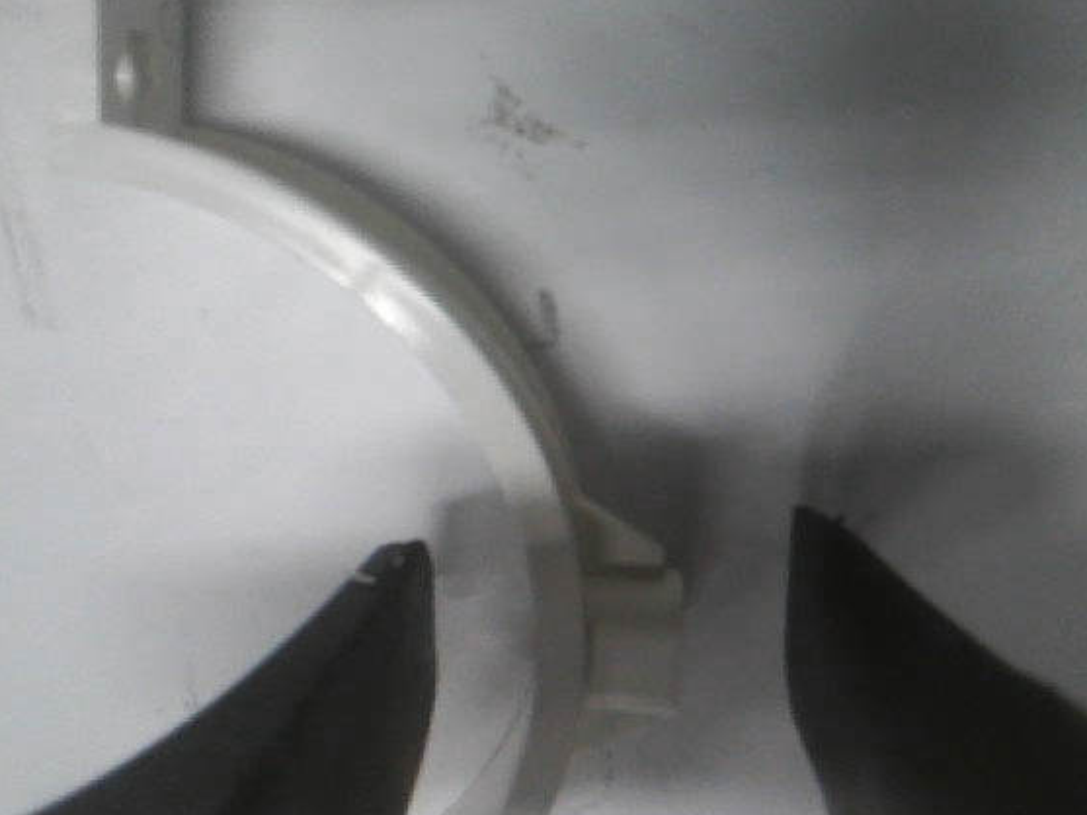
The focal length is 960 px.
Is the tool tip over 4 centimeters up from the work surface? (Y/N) N.
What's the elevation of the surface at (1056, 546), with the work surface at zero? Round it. It's 0 centimeters up.
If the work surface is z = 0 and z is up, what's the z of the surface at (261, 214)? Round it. Its height is 2 centimeters.
